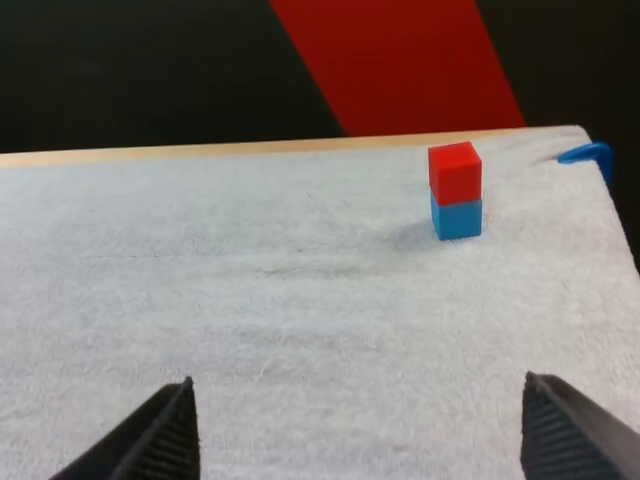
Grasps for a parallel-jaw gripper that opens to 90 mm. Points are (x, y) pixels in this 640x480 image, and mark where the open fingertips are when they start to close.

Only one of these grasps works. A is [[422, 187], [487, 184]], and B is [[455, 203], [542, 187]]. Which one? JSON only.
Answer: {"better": "A", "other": "slips"}

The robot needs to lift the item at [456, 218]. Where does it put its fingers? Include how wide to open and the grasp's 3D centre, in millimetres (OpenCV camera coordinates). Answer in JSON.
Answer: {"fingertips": [[420, 189], [487, 179]], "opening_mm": 61, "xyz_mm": [115, -59, 555]}

